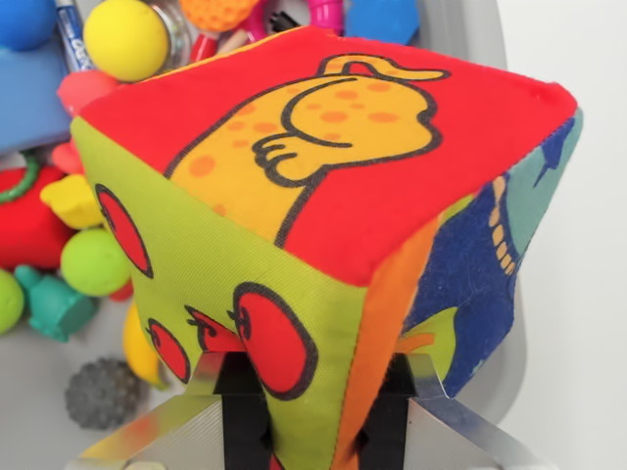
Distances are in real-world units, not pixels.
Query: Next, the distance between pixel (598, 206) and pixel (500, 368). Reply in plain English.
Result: Measured in 3D, the distance from pixel (598, 206) to pixel (500, 368) is 168 mm.
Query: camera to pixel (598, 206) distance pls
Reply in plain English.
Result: The distance from the camera to pixel (598, 206) is 435 mm.
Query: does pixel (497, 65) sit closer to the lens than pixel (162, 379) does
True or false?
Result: true
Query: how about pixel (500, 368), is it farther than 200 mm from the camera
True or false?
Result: true
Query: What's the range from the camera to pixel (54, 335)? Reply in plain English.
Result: The camera is separated from pixel (54, 335) by 468 mm.
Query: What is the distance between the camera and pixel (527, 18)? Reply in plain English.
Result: From the lens, pixel (527, 18) is about 399 mm away.
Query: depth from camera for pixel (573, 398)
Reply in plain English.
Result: Pixel (573, 398) has a depth from the camera of 488 mm.
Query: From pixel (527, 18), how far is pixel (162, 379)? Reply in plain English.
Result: Straight-line distance, pixel (527, 18) to pixel (162, 379): 480 mm.
